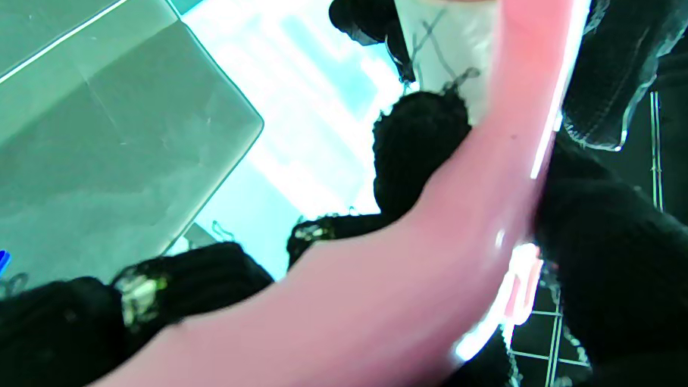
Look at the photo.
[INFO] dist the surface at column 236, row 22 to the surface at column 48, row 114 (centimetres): 25.1
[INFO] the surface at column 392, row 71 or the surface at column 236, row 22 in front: surface at column 236, row 22
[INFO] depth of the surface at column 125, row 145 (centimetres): 44.7
